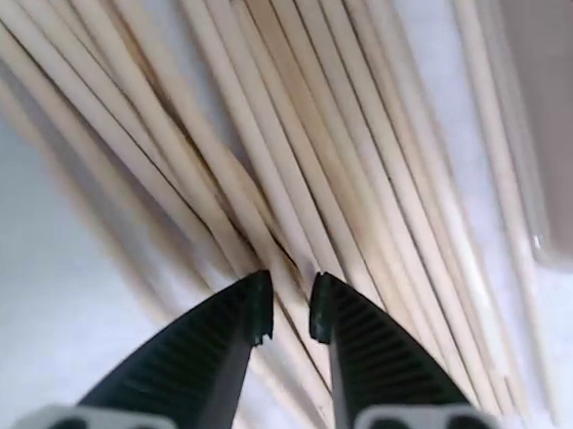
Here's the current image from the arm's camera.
[request] Relative to the camera, is the spot at (442, 298) nearer than the basket wall at pixel (572, 117)?
[reply] No
[request] How far apart are the spot at (536, 231) and the basket wall at pixel (572, 117) in real space, point to point?
[reply] Close to 4.2 centimeters.
[request] Depth estimate for the spot at (2, 207), please.
[reply] 11.9 centimeters from the camera.
[request] Between the spot at (381, 419) and the spot at (74, 125), what's the distance?
[reply] Close to 9.9 centimeters.
[request] Compare the spot at (84, 81) with the spot at (536, 231): which one is closer to the camera?
[reply] Going with the spot at (84, 81).
[request] The spot at (74, 125) is how far from the camera?
[reply] The depth is 11.8 centimeters.
